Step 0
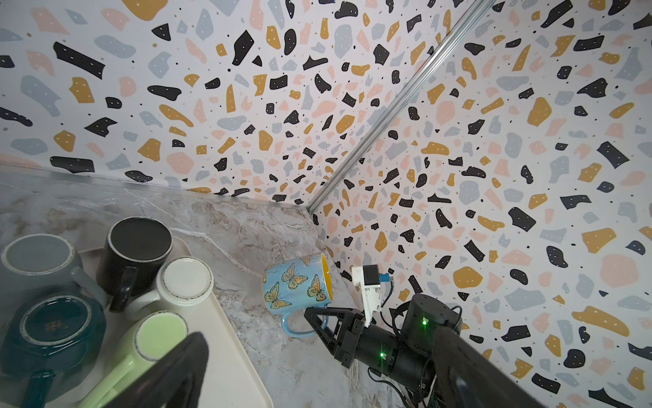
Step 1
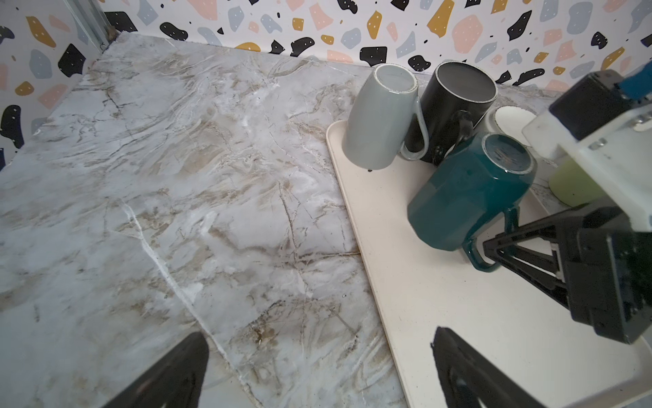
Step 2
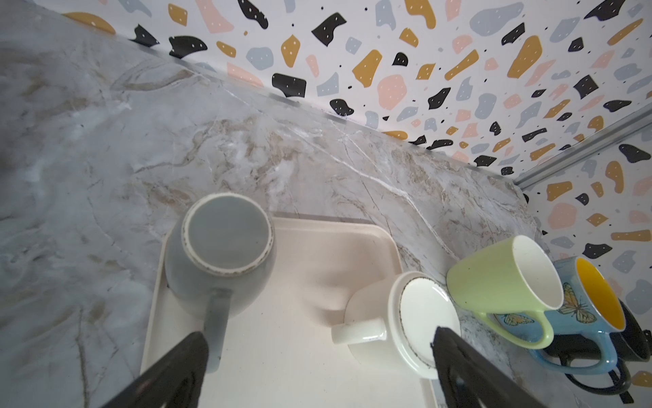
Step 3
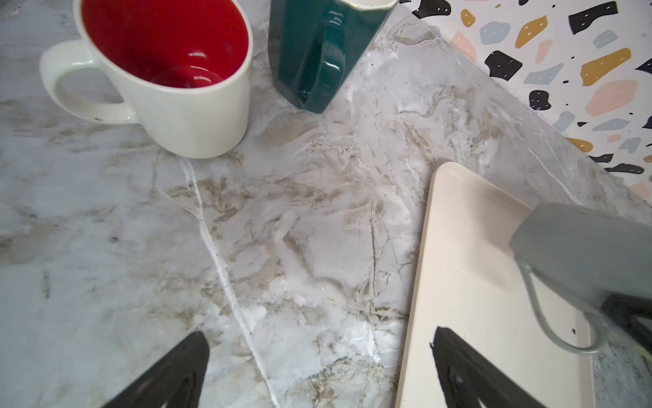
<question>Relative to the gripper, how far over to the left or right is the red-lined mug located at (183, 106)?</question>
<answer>left 78 millimeters</answer>
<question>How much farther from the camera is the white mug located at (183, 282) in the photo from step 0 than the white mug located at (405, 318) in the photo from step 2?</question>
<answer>159 millimeters</answer>
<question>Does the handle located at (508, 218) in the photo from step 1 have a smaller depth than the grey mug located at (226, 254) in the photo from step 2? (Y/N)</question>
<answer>N</answer>
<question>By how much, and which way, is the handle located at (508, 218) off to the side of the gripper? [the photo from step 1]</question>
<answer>right 165 millimeters</answer>
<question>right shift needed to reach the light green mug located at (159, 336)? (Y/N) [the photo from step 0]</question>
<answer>N</answer>
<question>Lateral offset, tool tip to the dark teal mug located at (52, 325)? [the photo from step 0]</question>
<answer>left 258 millimeters</answer>
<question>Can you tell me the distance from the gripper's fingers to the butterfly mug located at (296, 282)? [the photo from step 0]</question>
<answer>approximately 297 millimeters</answer>
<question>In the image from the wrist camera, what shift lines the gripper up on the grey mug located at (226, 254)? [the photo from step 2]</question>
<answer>left 55 millimeters and up 8 millimeters</answer>
